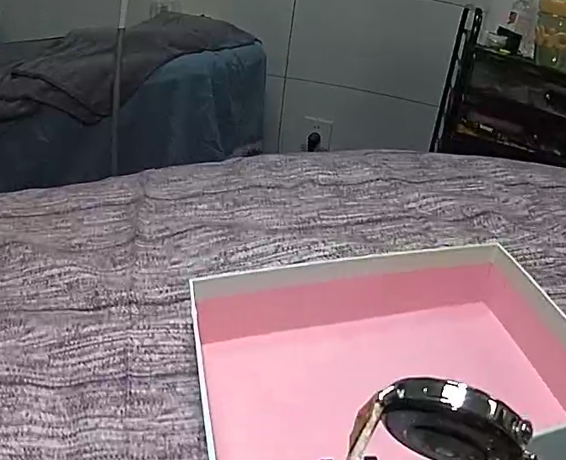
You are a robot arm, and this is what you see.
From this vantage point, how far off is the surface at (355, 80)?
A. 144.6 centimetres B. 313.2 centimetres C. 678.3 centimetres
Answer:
A.
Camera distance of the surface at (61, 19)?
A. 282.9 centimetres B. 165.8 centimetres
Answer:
B.
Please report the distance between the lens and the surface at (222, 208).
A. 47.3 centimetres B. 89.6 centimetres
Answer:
A.
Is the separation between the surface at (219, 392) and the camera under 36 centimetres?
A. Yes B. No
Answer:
A.
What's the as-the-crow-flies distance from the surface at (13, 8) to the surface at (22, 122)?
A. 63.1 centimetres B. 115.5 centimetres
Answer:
B.
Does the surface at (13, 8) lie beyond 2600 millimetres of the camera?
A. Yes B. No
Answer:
B.
